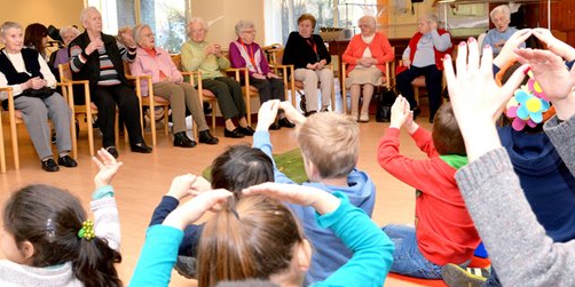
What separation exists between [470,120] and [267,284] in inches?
14.8

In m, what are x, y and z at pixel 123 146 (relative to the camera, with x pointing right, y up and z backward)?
(-1.50, -0.03, -6.81)

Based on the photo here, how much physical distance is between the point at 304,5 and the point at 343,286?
14855 millimetres

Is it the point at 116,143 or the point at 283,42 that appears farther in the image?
the point at 283,42

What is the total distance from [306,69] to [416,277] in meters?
5.49

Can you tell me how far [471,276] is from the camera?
8.88ft

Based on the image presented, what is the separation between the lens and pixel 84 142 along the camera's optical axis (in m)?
7.18

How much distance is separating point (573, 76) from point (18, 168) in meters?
5.13

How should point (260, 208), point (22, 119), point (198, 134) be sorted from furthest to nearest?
point (198, 134) > point (22, 119) > point (260, 208)

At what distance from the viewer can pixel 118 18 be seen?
583 inches

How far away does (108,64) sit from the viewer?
6.59 metres

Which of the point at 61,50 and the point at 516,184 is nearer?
the point at 516,184

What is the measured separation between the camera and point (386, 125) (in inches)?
312

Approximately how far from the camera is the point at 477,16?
33.8 ft

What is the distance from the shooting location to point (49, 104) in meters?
5.99

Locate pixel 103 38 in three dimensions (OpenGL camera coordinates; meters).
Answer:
(-1.60, 0.92, -6.55)

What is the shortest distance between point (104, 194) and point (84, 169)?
371cm

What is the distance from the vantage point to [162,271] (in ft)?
4.59

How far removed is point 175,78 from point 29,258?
5.18 m

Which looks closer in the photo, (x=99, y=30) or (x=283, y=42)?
(x=99, y=30)

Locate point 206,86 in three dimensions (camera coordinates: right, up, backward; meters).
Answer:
(-0.79, 0.56, -7.27)

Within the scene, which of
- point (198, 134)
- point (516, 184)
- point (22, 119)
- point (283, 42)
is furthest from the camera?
point (283, 42)

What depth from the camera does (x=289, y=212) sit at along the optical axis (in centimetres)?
138
